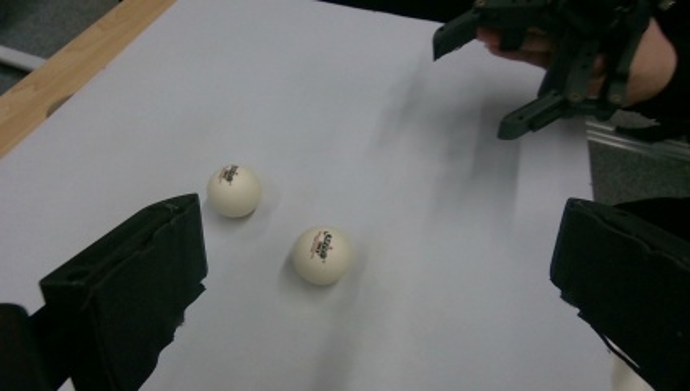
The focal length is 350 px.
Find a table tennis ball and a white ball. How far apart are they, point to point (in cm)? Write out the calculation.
Table tennis ball: at (323, 251), depth ≈ 22.4 cm
White ball: at (233, 189), depth ≈ 25.3 cm
Offset in the image plane ≈ 7.7 cm
Depth offset = 25.3 - 22.4 = 2.9 cm
Distance = sqrt(offset in the image plane^2 + depth offset^2) = sqrt(7.7^2 + 2.9^2) = 8.2 cm
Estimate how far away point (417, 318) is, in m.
0.240
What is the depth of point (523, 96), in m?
0.363
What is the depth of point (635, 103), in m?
0.300
